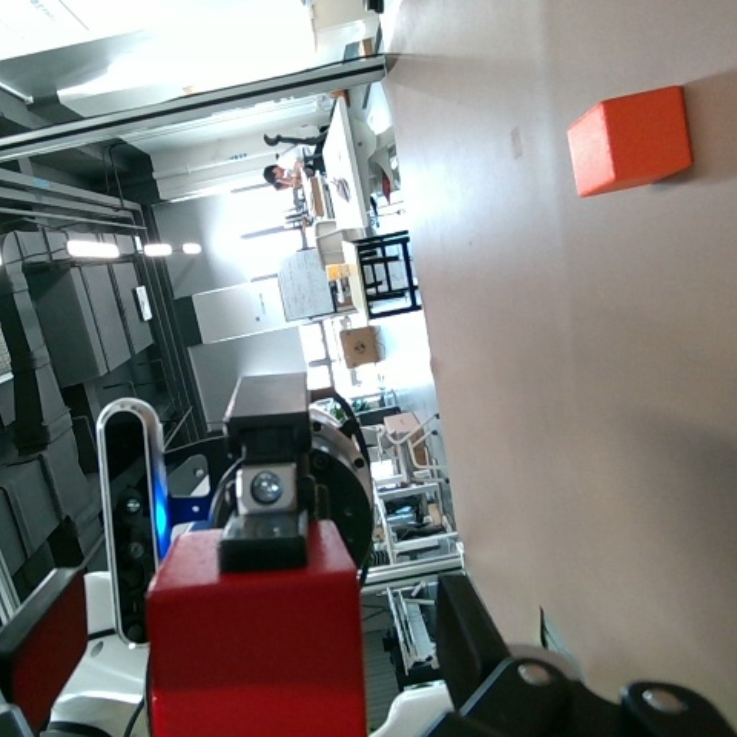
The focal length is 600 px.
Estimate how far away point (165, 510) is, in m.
0.303
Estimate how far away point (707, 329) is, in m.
0.368
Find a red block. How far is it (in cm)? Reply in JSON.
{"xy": [631, 142], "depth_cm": 35.3}
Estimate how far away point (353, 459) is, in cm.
28.8
